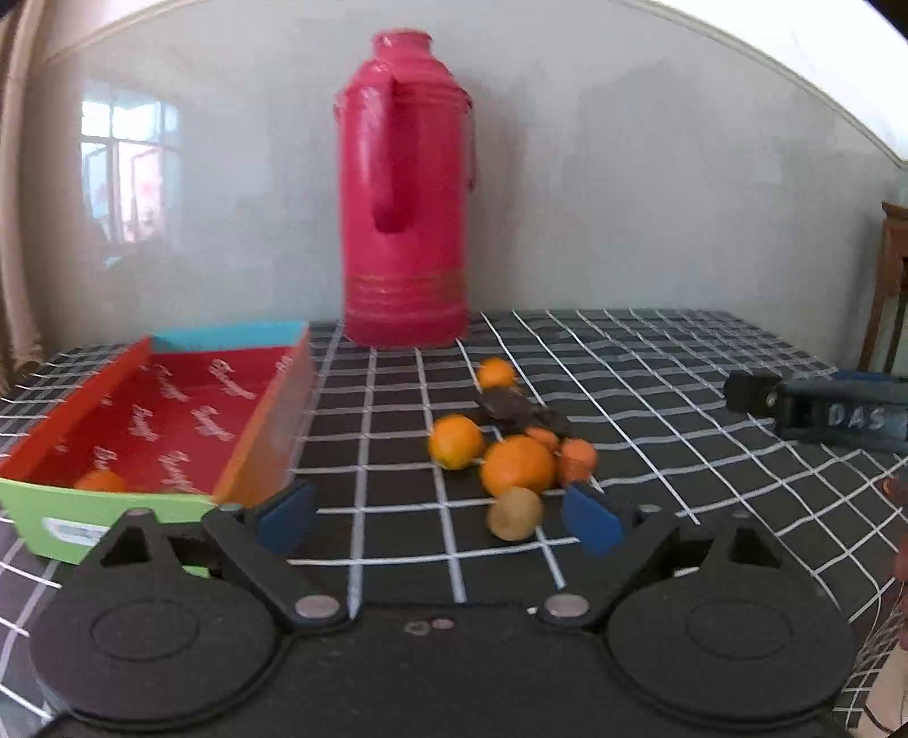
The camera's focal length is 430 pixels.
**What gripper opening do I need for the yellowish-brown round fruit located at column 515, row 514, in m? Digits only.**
0.025

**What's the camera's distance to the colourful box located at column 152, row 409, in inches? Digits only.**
12.6

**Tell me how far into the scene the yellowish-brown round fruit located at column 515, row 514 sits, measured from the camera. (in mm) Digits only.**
196

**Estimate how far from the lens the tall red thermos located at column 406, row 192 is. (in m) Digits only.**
0.385

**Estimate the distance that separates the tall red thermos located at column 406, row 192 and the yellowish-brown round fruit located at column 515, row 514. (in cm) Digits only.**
32.2

